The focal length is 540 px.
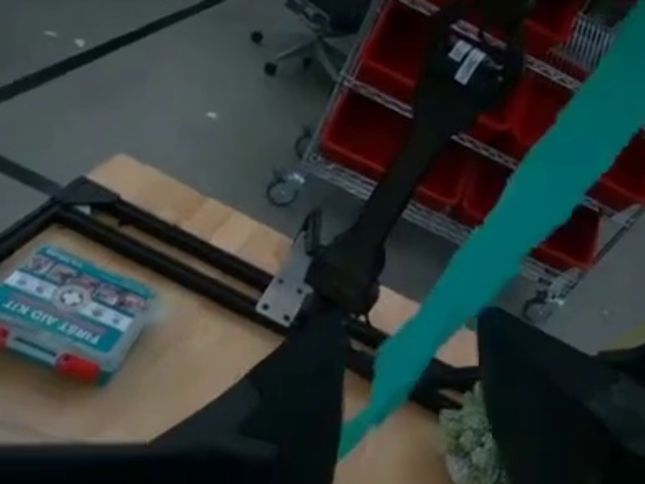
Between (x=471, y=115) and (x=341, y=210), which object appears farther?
(x=341, y=210)

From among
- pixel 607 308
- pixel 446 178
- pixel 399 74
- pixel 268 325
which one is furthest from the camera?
pixel 607 308

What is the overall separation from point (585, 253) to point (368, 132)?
99.6cm

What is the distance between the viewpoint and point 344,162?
6.615ft

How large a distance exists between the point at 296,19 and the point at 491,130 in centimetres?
232.3

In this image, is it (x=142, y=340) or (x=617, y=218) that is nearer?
(x=142, y=340)

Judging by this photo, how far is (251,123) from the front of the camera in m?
2.546

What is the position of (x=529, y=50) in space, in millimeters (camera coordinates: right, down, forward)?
(698, -644, 1751)

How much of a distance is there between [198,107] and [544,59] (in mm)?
1499

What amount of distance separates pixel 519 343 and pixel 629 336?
109.63 inches

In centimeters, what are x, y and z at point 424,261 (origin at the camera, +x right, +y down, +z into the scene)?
(43.5, 8.4, 225.1)

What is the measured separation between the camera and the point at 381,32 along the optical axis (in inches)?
73.06

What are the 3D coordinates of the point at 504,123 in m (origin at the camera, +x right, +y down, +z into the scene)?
(0.658, -0.426, 1.889)

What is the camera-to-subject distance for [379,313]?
795 mm

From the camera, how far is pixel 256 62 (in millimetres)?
3034

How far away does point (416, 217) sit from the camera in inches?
84.48

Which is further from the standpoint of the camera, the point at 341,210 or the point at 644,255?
the point at 644,255

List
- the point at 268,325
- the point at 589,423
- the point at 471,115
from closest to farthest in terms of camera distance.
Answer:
the point at 589,423 → the point at 471,115 → the point at 268,325

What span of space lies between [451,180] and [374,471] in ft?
5.359

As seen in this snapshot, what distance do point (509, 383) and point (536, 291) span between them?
2431 millimetres

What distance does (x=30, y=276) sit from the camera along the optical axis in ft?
1.906

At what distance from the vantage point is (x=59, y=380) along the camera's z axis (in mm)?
561

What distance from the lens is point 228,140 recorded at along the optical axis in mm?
2382
